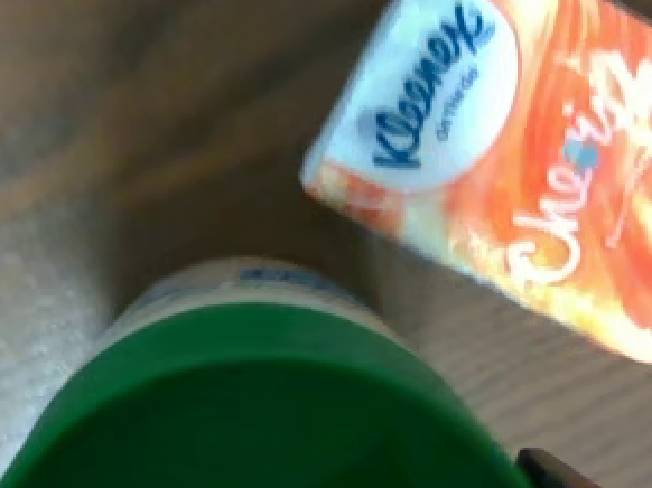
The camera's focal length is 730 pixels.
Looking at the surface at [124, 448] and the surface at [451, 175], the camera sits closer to the surface at [124, 448].
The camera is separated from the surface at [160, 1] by 15 cm.
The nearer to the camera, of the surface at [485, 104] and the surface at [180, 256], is the surface at [485, 104].
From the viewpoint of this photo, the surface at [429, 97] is 13 cm away.
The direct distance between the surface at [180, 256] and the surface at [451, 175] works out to 6 cm.
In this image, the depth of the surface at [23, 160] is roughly 15 cm.
